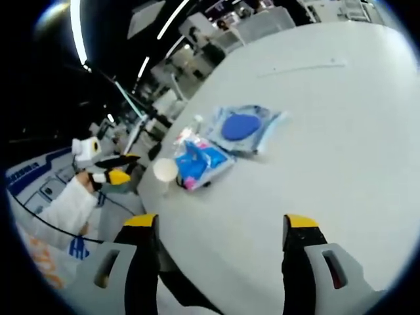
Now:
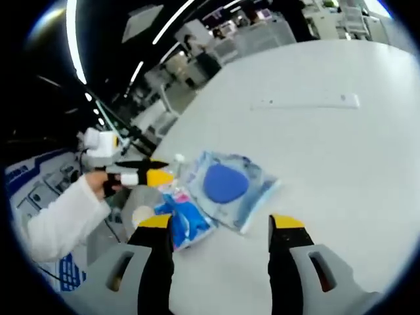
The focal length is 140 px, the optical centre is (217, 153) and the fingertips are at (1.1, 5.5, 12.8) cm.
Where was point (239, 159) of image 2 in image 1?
[251, 108]
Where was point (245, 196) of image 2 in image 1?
[258, 130]
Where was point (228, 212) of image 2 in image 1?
[245, 143]
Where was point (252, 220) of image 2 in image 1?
[265, 147]
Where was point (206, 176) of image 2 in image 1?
[223, 125]
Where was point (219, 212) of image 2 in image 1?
[237, 145]
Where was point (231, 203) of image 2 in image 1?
[246, 138]
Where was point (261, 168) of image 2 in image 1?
[270, 110]
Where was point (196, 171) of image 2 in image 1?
[214, 125]
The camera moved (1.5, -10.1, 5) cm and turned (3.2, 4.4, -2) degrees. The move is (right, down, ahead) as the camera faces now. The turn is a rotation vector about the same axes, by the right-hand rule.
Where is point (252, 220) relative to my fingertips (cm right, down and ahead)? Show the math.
Same point in image 1: (265, 147)
Lens distortion: too large to triangulate
Depth by eye ≈ 19.8 cm
Right of the camera ≈ 5.4 cm
Down from the camera ≈ 10.6 cm
From the fingertips = (right, down, depth) - fingertips = (5.4, 10.6, 19.8) - (1.1, 5.5, 12.8) = (4.3, 5.1, 7.0) cm
Between the fingers? no
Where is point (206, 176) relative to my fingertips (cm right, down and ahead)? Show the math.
Same point in image 1: (223, 125)
Lens distortion: small
Corrected for the turn = (223, 125) rotated by (-3.2, -4.4, 2) degrees = (213, 133)
Shift in y = 133 - 176 = -43 px
Pixels from centre = 133 - 153 = -20 px
Depth = (focal length × move down - pixels from centre × move ahead) / shift = (140 × (-10.1) - (-20) × 5) / (-43) = (-1414 - (-100)) / (-43) = -1314 / (-43) = 30.6 cm
Right of the camera ≈ -2.6 cm
Down from the camera ≈ 5.0 cm
From the fingertips = (right, down, depth) - fingertips = (-2.6, 5.0, 30.6) - (1.1, 5.5, 12.8) = (-3.7, -0.5, 17.8) cm
Between the fingers? no
